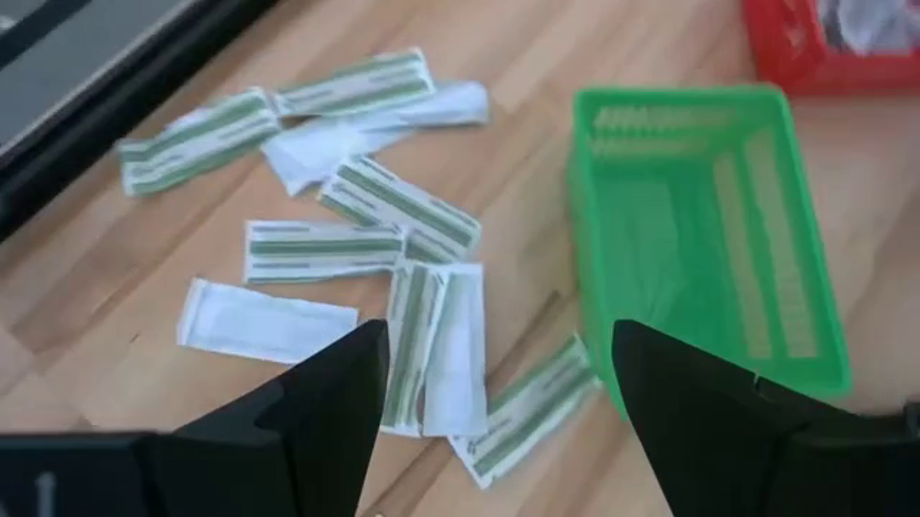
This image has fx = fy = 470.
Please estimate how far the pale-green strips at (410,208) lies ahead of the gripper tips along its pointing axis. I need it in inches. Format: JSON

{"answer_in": 6.2}

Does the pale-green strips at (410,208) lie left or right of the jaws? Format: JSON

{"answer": "left"}

